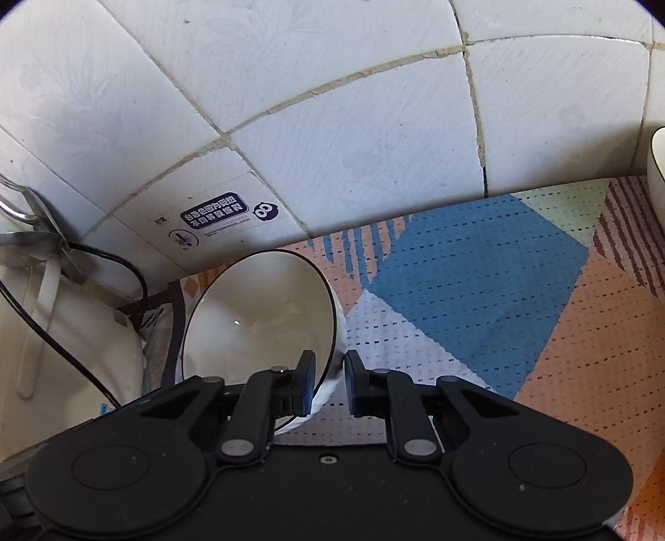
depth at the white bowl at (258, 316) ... 192 millimetres
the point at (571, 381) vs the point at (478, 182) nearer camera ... the point at (571, 381)
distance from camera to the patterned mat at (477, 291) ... 186 millimetres
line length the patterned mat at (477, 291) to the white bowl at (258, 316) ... 143 millimetres
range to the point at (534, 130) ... 154 millimetres
